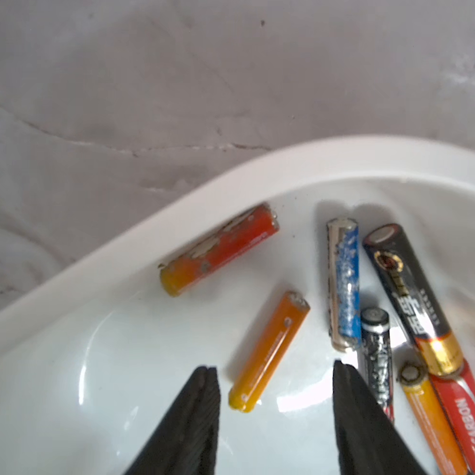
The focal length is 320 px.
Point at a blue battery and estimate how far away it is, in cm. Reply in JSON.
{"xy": [342, 227], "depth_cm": 11.0}
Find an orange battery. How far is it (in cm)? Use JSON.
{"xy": [290, 311], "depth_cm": 11.7}
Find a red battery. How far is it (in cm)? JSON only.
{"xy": [457, 389], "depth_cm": 11.2}
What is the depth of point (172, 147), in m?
0.11
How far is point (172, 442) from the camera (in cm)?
6.6
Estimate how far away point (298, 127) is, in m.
0.11
